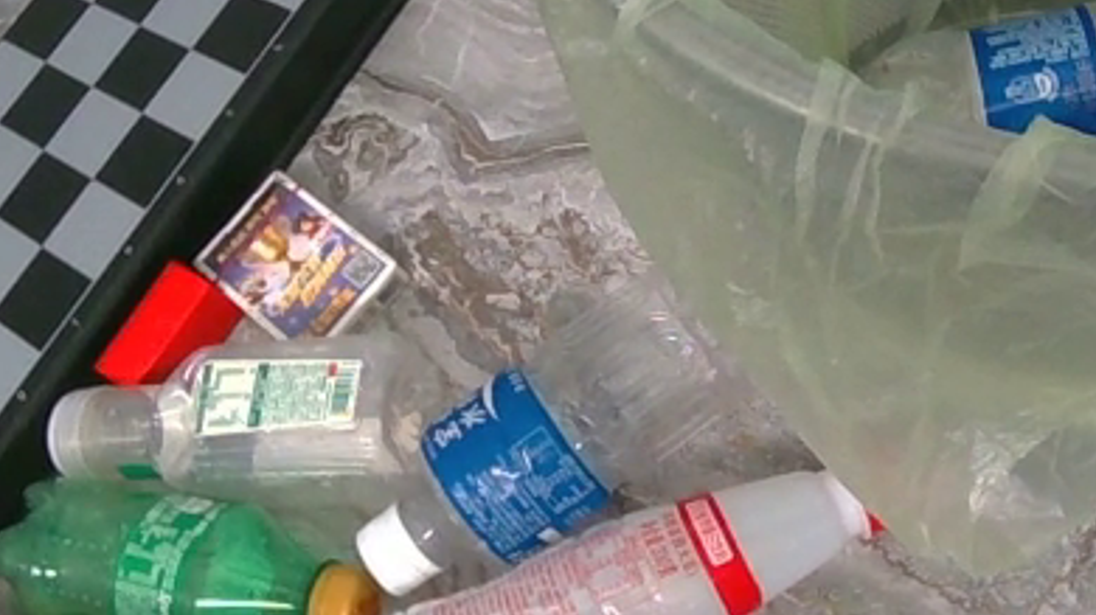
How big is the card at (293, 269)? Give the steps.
Actual size ~ 6.2 cm
Opposite edges: (248, 319), (341, 217)
Apparent size = sqrt((341 - 248)**2 + (319 - 217)**2) = 138 px
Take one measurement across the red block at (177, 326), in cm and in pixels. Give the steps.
Actual size ~ 5.7 cm
Opposite edges: (132, 384), (212, 282)
Apparent size = sqrt((212 - 132)**2 + (384 - 282)**2) = 130 px
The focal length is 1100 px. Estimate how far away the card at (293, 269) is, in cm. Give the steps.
Distance = focal length * actual size / apparent size = 1100 * 6.2 / 138 = 49.4 cm
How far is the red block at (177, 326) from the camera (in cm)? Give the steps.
Distance = focal length * actual size / apparent size = 1100 * 5.7 / 130 = 48.2 cm
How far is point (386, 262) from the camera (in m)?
0.486
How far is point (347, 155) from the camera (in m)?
0.539
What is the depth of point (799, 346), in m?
0.177
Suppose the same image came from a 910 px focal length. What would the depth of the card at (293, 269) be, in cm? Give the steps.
Distance = focal length * actual size / apparent size = 910 * 6.2 / 138 = 40.9 cm
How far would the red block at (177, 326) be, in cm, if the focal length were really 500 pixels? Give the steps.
Distance = focal length * actual size / apparent size = 500 * 5.7 / 130 = 21.9 cm
